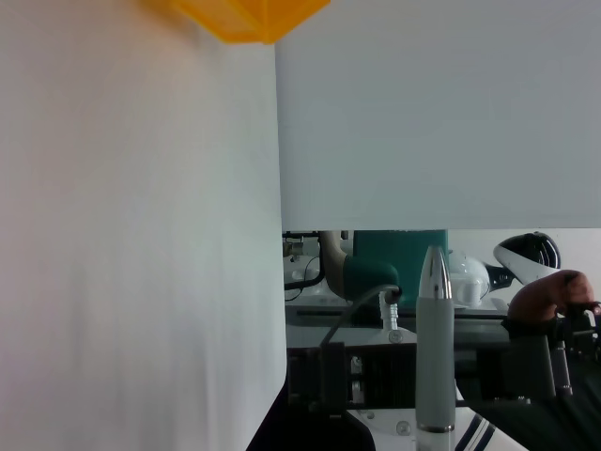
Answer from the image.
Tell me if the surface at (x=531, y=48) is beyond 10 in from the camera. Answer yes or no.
Yes
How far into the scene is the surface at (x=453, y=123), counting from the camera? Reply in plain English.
The photo places the surface at (x=453, y=123) at a depth of 28.8 in.
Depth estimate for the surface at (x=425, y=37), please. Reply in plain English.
The surface at (x=425, y=37) is at a depth of 28.5 in.
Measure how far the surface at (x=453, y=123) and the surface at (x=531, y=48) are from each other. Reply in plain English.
The surface at (x=531, y=48) lies at a distance from the surface at (x=453, y=123) of about 4.9 in.
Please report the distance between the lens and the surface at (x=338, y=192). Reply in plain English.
The range from the camera to the surface at (x=338, y=192) is 30.6 in.
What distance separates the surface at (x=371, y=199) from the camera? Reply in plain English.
Along the camera's viewing axis, the surface at (x=371, y=199) is 30.3 in out.
